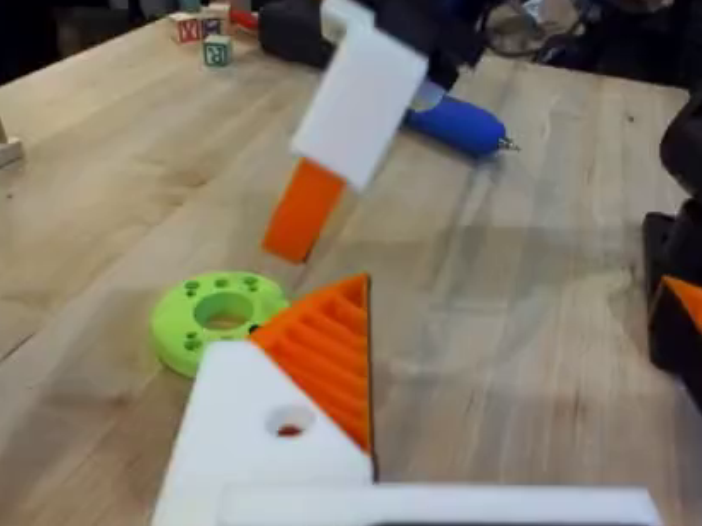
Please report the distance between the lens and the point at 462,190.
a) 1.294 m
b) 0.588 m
b
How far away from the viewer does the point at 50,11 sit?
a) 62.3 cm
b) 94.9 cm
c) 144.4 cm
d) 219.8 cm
d
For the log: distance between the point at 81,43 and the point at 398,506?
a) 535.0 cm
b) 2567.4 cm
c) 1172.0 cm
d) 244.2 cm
d
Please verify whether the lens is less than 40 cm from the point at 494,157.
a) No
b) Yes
a
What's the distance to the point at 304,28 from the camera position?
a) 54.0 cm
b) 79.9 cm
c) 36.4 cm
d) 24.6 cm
b
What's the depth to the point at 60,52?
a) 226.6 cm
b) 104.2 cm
a
